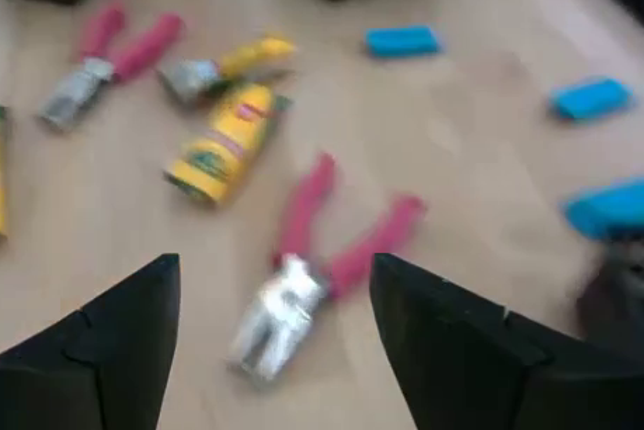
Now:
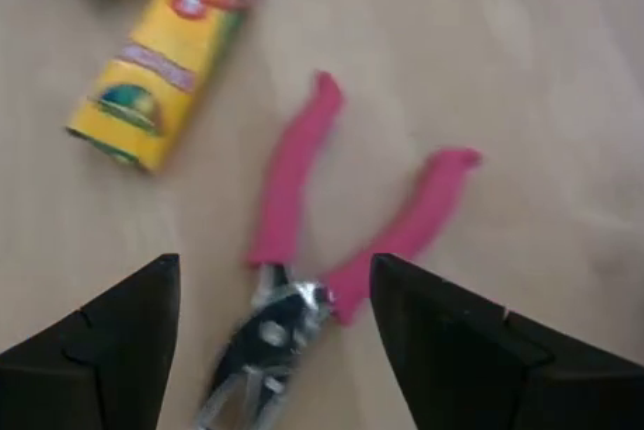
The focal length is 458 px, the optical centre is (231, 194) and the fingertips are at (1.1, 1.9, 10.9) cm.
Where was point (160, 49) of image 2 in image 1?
[228, 135]
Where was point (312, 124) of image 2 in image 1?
[316, 180]
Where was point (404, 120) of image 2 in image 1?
[378, 184]
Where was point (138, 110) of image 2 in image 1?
[211, 166]
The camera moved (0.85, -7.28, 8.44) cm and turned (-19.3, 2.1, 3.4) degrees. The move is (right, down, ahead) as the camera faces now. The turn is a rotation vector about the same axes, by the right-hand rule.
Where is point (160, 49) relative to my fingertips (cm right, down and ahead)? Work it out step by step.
In image 1: (228, 135)
Lens distortion: small
With the camera's turn undone = (228, 135) rotated by (19.3, -2.1, -3.4) degrees = (201, -35)
Parallax in y = -35 − 49 = -84 px
Pixels from centre = -35 − 194 = -229 px
Depth = (focal length × move down − pixels from centre × move ahead) ÷ parallax = (458 × (-7.28) − (-229) × 8.44) ÷ (-84) = (-3334.24 − (-1932.76)) ÷ (-84) = -1401.48 ÷ (-84) = 16.7 cm
Right of the camera = (x − centre x) × depth ÷ focal length = (160 − 231) × 16.7 ÷ 458 = -2.6 cm
Down from the camera = (y − centre y) × depth ÷ focal length = (49 − 194) × 16.7 ÷ 458 = -5.3 cm
Offset = (right, down, depth) − fingertips = (-2.6, -5.3, 16.7) − (1.1, 1.9, 10.9) = (-3.7, -7.2, 5.8) cm
Between the fingers? no
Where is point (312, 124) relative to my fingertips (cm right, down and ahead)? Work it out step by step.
In image 1: (316, 180)
Lens distortion: small
With the camera's turn undone = (316, 180) rotated by (19.3, -2.1, -3.4) degrees = (298, 13)
Parallax in y = 13 − 124 = -111 px
Pixels from centre = 13 − 194 = -181 px
Depth = (focal length × move down − pixels from centre × move ahead) ÷ parallax = (458 × (-7.28) − (-181) × 8.44) ÷ (-111) = (-3334.24 − (-1527.64)) ÷ (-111) = -1806.6 ÷ (-111) = 16.3 cm
Right of the camera = (x − centre x) × depth ÷ focal length = (312 − 231) × 16.3 ÷ 458 = 2.9 cm
Down from the camera = (y − centre y) × depth ÷ focal length = (124 − 194) × 16.3 ÷ 458 = -2.5 cm
Offset = (right, down, depth) − fingertips = (2.9, -2.5, 16.3) − (1.1, 1.9, 10.9) = (1.8, -4.4, 5.4) cm
Between the fingers? no
